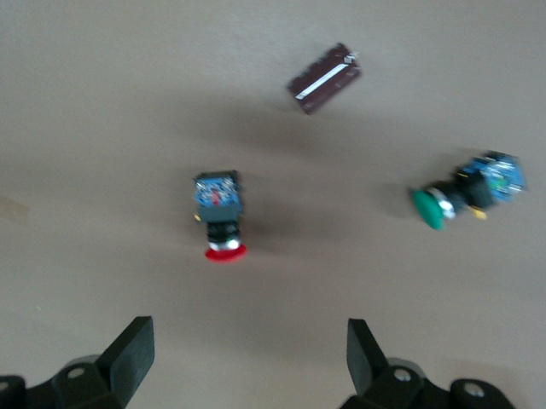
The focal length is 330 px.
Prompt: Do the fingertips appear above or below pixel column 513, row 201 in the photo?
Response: The fingertips appear below pixel column 513, row 201 in the photo.

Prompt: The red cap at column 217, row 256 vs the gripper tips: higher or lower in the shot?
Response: In the shot, the red cap at column 217, row 256 appears higher than the gripper tips.

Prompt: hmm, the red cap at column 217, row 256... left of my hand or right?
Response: From the hand's current position, the red cap at column 217, row 256 is to the left.

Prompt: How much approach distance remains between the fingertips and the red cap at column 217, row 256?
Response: The axial distance from the jaws to the red cap at column 217, row 256 is 0.132 metres.

